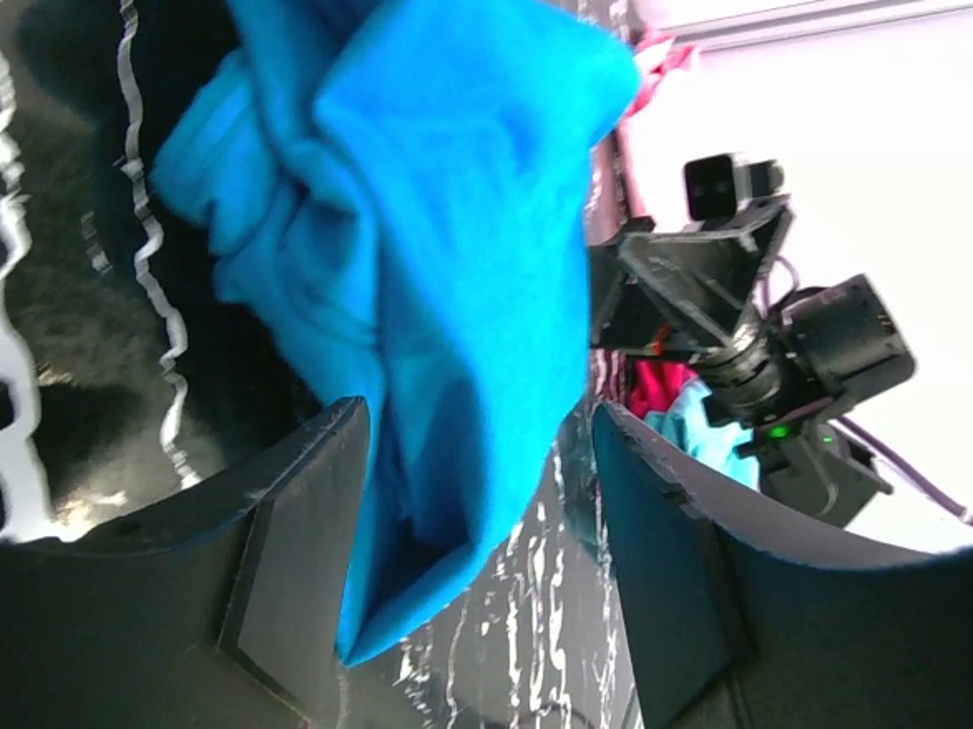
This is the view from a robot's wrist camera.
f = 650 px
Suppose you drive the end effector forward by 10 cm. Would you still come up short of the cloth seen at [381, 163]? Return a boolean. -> false
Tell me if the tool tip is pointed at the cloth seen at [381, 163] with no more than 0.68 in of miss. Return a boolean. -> false
